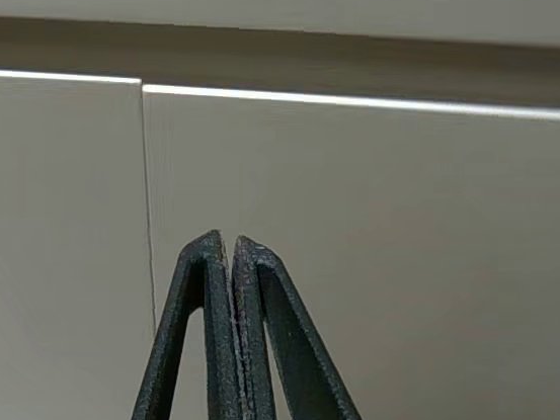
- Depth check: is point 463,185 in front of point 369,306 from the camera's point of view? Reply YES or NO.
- YES.
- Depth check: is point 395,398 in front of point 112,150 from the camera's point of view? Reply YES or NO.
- NO.
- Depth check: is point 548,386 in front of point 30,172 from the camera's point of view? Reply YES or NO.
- NO.
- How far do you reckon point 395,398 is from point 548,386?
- Around 8.3 centimetres.
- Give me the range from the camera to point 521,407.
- Around 40.1 centimetres.
